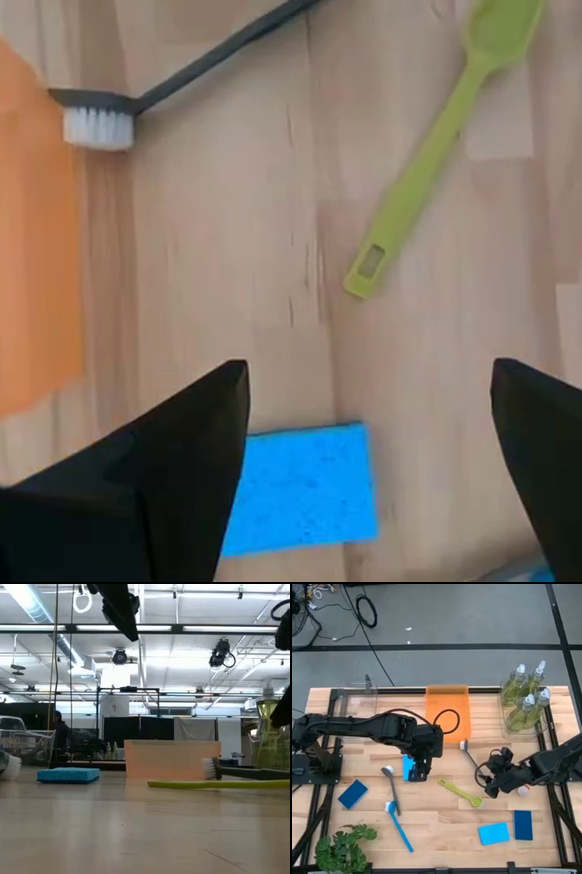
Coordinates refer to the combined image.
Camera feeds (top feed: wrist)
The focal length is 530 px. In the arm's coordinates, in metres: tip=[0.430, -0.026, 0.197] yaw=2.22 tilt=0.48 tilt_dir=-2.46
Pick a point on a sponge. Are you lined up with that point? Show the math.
Sponge: at (289, 483)
Going straight down, the gripper lands at: (351, 371)
Offset right in the image ≈ -0.035 m
Offset up in the image ≈ -0.063 m
Image right, in the arm's axes = (cos(yaw), sin(yaw)) = (cos(2.22), sin(2.22)) = (-0.605, 0.797)
Image up, in the arm's axes = (-sin(yaw), cos(yaw)) = (-0.797, -0.605)
Move = offset right × image right + offset up × image up = -0.035 × (-0.605, 0.797) + (-0.063) × (-0.797, -0.605) = (0.071, 0.010) m
New position = tip + move = (0.430, -0.026) + (0.071, 0.010) = (0.501, -0.016) m
Distance to move = √(0.071² + 0.010²) = 0.072 m
Lined up (within 0.02 m)? 0.072 ≥ 0.02, so no
